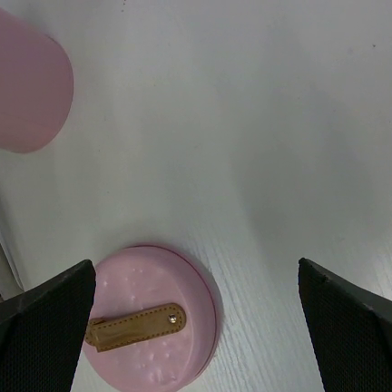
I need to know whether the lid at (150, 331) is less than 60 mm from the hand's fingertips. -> No.
